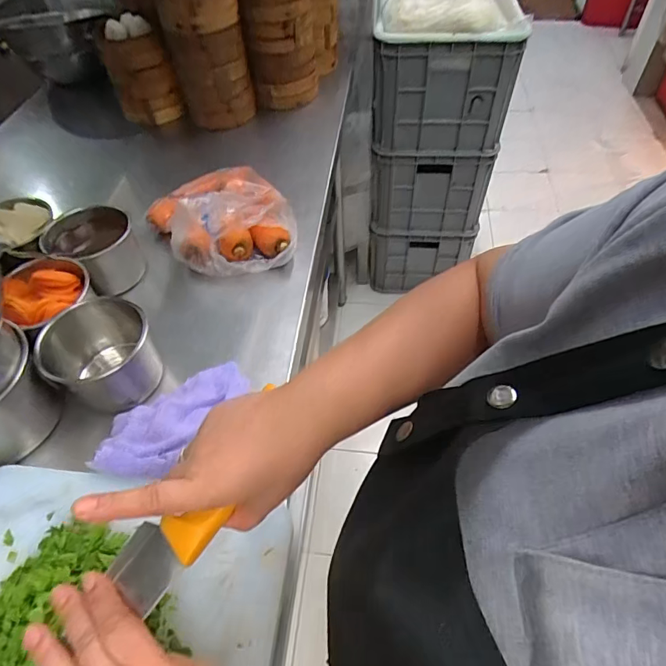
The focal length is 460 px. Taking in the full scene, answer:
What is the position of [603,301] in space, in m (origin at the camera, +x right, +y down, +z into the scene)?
(0.126, -0.015, 0.216)

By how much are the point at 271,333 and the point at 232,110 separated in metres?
0.548

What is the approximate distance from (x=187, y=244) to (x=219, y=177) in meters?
0.123

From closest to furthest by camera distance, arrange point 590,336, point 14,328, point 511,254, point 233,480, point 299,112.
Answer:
point 590,336 < point 233,480 < point 511,254 < point 14,328 < point 299,112

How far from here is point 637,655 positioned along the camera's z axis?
0.484ft

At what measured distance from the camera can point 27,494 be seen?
48.1 cm

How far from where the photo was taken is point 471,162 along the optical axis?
137.7cm

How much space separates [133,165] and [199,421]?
80.4cm

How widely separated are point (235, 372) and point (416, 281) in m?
1.282

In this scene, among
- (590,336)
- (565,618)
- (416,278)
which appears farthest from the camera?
(416,278)

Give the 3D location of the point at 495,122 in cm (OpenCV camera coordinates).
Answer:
(46.6, -60.3, 132.9)

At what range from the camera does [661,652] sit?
0.146 metres

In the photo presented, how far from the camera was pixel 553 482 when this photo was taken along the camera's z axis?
197 mm

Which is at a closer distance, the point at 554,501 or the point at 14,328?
the point at 554,501

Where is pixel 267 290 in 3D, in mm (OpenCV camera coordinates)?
(-97, -62, 680)

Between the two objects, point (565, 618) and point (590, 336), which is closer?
point (565, 618)

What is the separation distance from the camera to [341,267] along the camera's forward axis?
1.604 m

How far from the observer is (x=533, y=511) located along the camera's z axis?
0.661 ft

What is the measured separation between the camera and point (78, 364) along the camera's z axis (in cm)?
55.0

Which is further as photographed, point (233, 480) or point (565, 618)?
point (233, 480)

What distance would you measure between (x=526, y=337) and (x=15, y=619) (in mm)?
459

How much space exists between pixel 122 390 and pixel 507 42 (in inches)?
49.71

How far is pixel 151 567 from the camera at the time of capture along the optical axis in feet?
1.110
